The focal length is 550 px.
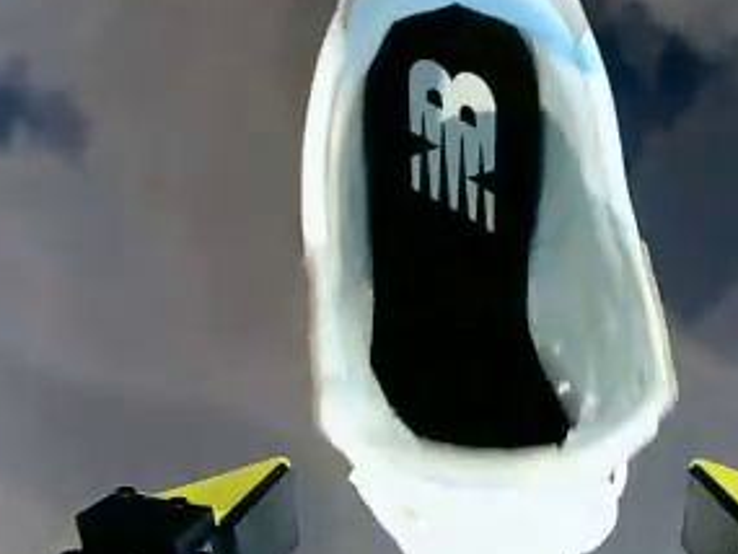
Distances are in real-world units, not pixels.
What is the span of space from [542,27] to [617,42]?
11.6cm

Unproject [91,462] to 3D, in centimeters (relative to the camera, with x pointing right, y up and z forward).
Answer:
(-18.5, -11.5, 30.6)

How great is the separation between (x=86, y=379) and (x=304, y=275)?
0.513 ft

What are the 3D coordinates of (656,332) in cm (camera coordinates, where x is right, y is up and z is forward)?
(7.1, -1.4, 12.1)

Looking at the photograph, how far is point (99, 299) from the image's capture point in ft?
0.875

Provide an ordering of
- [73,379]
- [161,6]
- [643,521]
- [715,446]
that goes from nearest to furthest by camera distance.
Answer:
[161,6]
[715,446]
[643,521]
[73,379]

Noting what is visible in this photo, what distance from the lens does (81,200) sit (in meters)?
0.252

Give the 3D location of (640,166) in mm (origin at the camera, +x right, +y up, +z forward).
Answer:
(113, 47, 206)

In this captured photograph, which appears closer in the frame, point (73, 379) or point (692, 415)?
point (692, 415)

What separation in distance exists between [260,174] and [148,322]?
99mm

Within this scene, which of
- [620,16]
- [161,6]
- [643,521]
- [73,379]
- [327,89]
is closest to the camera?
[327,89]

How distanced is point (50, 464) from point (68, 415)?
2.28 inches

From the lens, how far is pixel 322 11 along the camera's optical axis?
8.19 inches

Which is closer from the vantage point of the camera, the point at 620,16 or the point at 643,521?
the point at 620,16

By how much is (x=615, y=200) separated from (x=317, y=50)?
0.140 metres

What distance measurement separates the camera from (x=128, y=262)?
0.257 meters

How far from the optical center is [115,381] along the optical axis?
0.281 m

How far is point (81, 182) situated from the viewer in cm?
24.9

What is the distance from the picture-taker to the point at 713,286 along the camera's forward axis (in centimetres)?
21.5

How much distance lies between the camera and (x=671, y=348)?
0.227 metres

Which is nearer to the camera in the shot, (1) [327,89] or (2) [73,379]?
(1) [327,89]

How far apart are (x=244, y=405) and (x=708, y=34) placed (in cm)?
28.0

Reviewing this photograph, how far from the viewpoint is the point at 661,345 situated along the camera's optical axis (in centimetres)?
12.0
